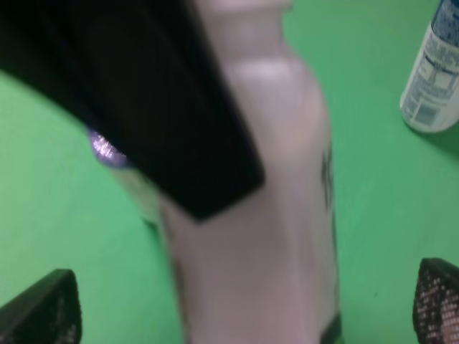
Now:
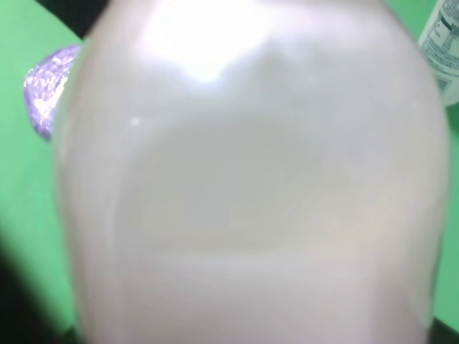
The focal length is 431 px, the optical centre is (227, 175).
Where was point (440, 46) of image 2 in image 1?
[427, 79]
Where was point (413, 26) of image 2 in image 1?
[407, 64]
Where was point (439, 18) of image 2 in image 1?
[424, 57]
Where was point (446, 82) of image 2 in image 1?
[435, 111]
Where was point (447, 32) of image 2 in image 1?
[431, 68]
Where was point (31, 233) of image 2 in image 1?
[79, 250]
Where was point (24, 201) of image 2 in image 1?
[72, 223]
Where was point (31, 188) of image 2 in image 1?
[78, 211]
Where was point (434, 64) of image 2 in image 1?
[424, 95]
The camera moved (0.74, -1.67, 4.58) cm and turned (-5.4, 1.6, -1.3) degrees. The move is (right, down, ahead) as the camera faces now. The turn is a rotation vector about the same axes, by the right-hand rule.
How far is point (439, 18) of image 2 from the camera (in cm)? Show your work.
Match in image 1: (424, 57)
Lens distortion: small
Corrected for the turn = (424, 57) rotated by (5.4, -1.6, 1.3) degrees = (418, 18)
Shift in x = 418 - 439 = -21 px
Pixels from centre = 418 - 227 = 191 px
Depth = (focal length * move right - pixels from centre * move ahead) / shift = (431 * 0.74 - 191 * 4.58) / (-21) = (318.94 - 874.78) / (-21) = -555.84 / (-21) = 26.5 cm
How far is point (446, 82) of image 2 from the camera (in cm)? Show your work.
Match in image 1: (435, 111)
Lens distortion: small
Corrected for the turn = (435, 111) rotated by (5.4, -1.6, 1.3) degrees = (426, 75)
Shift in x = 426 - 446 = -20 px
Pixels from centre = 426 - 227 = 199 px
Depth = (focal length * move right - pixels from centre * move ahead) / shift = (431 * 0.74 - 199 * 4.58) / (-20) = (318.94 - 911.42) / (-20) = -592.48 / (-20) = 29.6 cm
